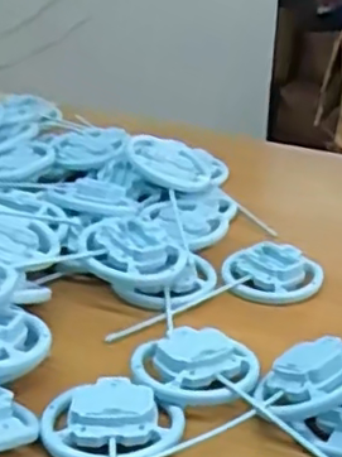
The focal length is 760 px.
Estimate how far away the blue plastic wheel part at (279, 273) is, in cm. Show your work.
Edge pixels: (221, 267), (324, 279)
Real size ≈ 10.8 cm
Size in the image = √((324 - 221)² + (279 - 267)²) = 104 px
Distance from the camera = focal length × real size / size in the image = 760 × 10.8 / 104 = 78.9 cm
